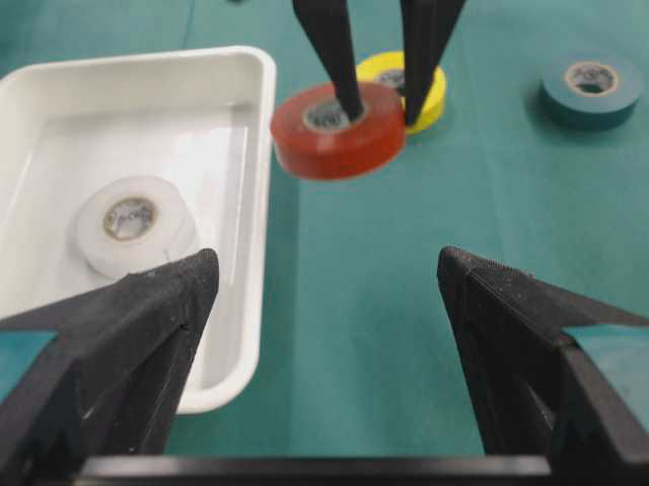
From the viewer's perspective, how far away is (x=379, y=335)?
1.281 feet

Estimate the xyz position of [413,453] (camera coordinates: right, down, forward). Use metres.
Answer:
(0.052, 0.116, 0.347)

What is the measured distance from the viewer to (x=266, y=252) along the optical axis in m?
0.436

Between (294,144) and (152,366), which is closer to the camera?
(152,366)

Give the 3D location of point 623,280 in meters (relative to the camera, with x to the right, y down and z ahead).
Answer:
(0.188, 0.027, 0.395)

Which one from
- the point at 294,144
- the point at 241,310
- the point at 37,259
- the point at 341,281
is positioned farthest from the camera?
the point at 37,259

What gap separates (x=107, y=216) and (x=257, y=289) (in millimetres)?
138

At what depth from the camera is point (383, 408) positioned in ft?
1.193

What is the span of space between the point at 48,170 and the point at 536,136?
373 mm

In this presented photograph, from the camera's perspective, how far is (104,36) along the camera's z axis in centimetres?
59.9

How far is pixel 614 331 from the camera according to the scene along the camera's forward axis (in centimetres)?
9.9

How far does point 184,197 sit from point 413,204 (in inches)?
6.52

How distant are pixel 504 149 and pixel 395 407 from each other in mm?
212

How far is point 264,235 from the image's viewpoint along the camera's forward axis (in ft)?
1.284

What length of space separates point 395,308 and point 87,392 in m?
0.314

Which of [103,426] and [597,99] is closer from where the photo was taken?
[103,426]

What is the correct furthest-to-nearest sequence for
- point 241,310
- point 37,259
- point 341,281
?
1. point 37,259
2. point 341,281
3. point 241,310

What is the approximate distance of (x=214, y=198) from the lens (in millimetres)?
468

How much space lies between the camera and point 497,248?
0.418 m

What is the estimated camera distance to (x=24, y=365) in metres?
0.093

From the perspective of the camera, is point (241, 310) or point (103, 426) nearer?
point (103, 426)

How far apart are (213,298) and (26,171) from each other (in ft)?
1.320

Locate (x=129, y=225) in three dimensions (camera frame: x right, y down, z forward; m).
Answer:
(-0.129, -0.008, 0.445)
